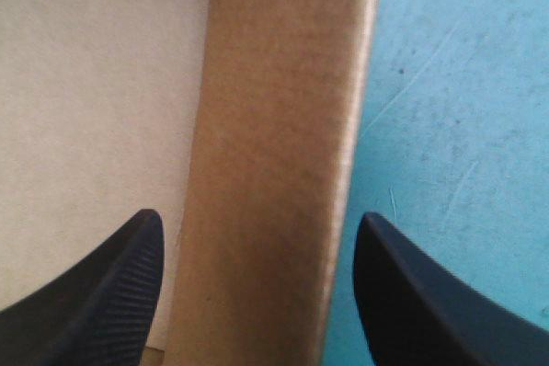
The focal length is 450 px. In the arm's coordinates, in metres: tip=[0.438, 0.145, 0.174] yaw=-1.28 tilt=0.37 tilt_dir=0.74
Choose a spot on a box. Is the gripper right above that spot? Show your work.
Box: pixel (190, 90)
Going straight down, the gripper lands at: (285, 191)
Gap right in the image ≈ -0.043 m
Gap up in the image ≈ 0.044 m
Image right, in the arm's axes = (cos(yaw), sin(yaw)) = (cos(-1.28), sin(-1.28)) = (0.287, -0.958)
Image up, in the arm's axes = (-sin(yaw), cos(yaw)) = (0.958, 0.287)
Move = gap right · image right + gap up · image up = -0.043 · (0.287, -0.958) + 0.044 · (0.958, 0.287) = (0.030, 0.054) m
Target = tip + move = (0.438, 0.145) + (0.030, 0.054) = (0.468, 0.199) m
Length of the move = √(0.030² + 0.054²) = 0.062 m
Lined up (within 0.02 m)? 0.062 ≥ 0.02, so no
